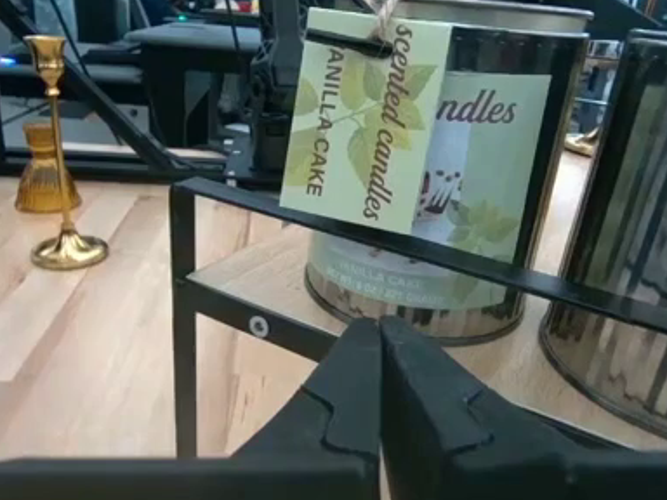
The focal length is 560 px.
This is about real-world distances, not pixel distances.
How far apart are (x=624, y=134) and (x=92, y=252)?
48.3 cm

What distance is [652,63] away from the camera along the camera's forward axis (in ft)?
0.416

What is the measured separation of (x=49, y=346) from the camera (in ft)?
1.288

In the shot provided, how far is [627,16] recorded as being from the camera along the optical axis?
15.80 inches

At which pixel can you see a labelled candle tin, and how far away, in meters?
(442, 155), 0.139 meters

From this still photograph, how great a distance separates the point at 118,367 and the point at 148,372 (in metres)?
0.022

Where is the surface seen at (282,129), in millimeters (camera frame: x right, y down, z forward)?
(-65, -152, 708)

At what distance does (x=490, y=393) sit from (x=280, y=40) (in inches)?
25.83

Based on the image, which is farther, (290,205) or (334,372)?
(290,205)

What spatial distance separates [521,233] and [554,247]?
4.32 inches

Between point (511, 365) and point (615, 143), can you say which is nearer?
point (615, 143)

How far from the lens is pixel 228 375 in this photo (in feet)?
1.245

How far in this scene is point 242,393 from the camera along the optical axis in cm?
36.6

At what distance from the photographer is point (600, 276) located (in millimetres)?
148

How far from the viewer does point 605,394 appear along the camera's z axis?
0.149m

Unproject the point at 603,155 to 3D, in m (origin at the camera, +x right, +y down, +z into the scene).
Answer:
(0.069, -0.024, 0.144)

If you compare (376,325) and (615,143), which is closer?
(376,325)

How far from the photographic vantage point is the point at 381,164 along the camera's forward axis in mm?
137
